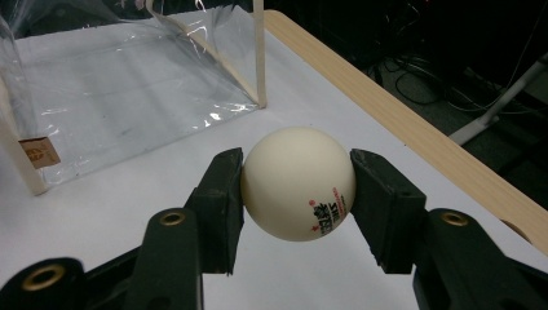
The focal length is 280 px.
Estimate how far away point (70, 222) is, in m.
0.232
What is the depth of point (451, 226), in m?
0.064
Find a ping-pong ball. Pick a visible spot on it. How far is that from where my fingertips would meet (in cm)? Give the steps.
Where the fingertips would meet: pixel (295, 171), depth ≈ 11.2 cm
Ping-pong ball: pixel (297, 172), depth ≈ 8.2 cm
Ahead = object depth - fingertip depth = 8.2 - 11.2 = -3.0 cm
Right of the fingertips ≈ -0.2 cm
Down from the fingertips ≈ -0.1 cm
Distance = sqrt(ahead^2 + right^2 + down^2) = sqrt((-3.0)^2 + (-0.2)^2 + (-0.1)^2) = 3.0 cm
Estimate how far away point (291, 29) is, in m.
0.536
